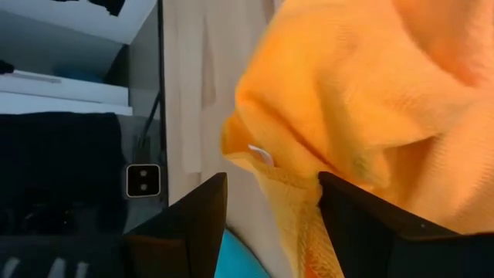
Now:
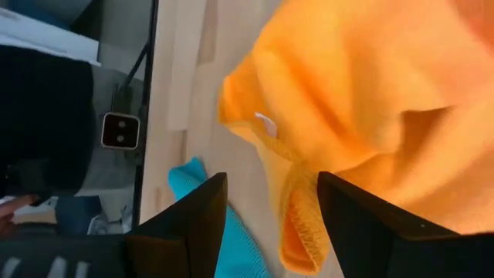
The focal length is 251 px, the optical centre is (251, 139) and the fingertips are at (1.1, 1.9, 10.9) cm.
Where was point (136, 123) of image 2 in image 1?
[156, 170]
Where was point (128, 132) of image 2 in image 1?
[150, 179]
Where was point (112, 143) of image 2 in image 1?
[136, 193]
